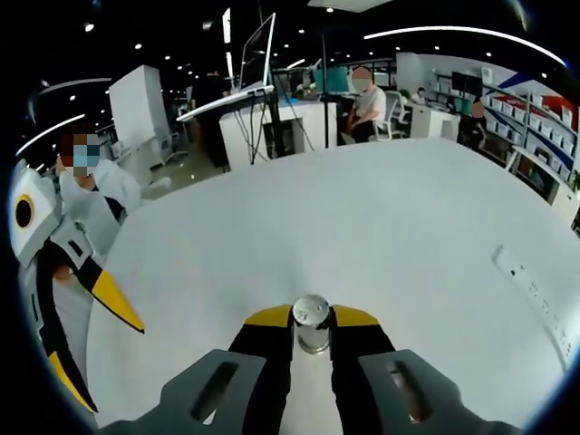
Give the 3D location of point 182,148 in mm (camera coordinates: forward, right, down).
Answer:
(3462, -2637, -1641)

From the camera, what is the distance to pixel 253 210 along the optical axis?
280mm

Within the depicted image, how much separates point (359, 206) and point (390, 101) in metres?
2.525

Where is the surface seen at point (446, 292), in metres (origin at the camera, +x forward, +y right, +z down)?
(0.144, 0.146, 0.071)

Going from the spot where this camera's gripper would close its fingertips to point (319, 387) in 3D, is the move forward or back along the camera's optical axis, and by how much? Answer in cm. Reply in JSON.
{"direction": "back", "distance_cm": 2.5}

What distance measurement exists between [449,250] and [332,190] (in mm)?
199

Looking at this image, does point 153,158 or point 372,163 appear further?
point 153,158

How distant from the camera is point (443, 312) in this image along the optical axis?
12.9cm

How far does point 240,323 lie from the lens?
147mm

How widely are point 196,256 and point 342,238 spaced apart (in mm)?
181

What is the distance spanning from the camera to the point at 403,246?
0.654 ft

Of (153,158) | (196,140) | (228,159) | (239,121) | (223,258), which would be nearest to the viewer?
(223,258)

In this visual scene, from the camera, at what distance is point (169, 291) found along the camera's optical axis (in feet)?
0.564

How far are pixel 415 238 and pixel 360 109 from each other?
2160 millimetres

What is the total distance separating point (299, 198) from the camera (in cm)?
29.4

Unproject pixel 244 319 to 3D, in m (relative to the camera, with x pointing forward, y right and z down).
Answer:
(0.150, -0.051, 0.086)

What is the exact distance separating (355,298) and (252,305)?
94mm

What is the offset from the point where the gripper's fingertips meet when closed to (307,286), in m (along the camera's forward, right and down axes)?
(0.049, 0.002, -0.001)

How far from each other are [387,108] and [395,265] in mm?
2537

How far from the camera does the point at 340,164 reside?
387 millimetres

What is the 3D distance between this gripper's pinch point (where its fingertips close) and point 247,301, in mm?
68

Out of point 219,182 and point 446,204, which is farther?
point 219,182

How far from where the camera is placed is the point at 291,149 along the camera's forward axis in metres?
2.053

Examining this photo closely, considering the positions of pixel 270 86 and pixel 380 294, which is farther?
pixel 270 86

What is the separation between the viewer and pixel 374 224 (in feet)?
0.769

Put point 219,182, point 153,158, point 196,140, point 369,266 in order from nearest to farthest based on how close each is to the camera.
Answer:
point 369,266 < point 219,182 < point 153,158 < point 196,140

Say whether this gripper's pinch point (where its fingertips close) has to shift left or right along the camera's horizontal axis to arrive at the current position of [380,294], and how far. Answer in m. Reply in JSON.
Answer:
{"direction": "right", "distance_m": 0.068}
